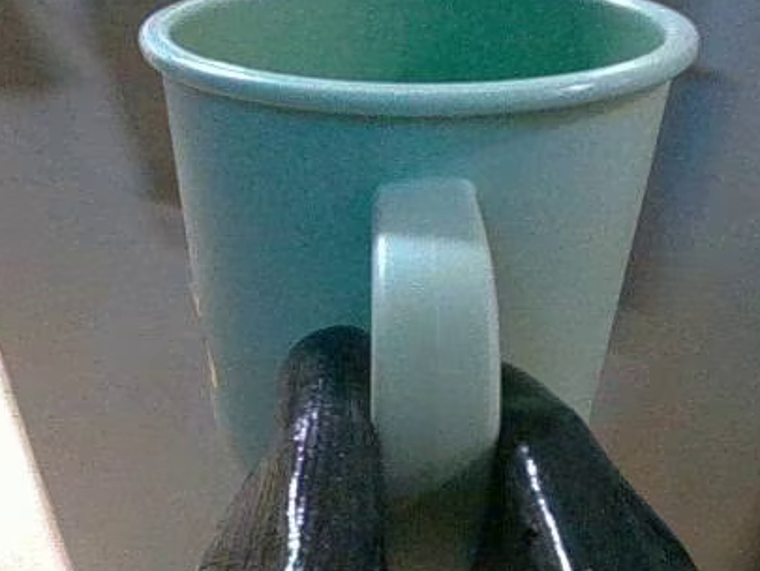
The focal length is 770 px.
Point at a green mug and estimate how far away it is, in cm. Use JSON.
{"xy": [413, 153], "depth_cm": 9.1}
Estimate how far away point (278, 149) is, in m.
0.097
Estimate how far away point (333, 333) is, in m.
0.101
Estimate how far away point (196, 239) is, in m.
0.127
